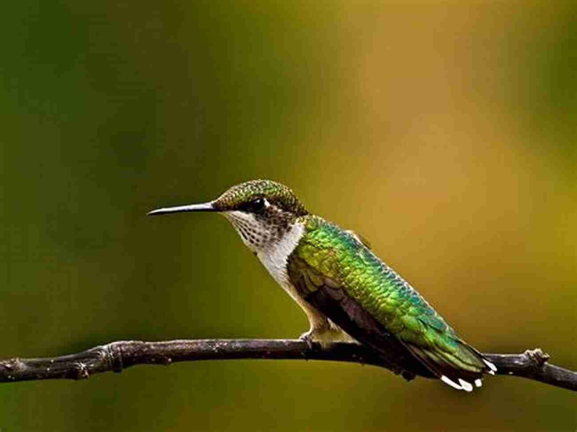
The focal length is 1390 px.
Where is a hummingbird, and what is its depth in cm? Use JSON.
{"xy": [344, 286], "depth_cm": 29.8}
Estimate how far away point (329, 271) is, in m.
0.299
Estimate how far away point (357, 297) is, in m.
0.293
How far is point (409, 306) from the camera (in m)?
0.290
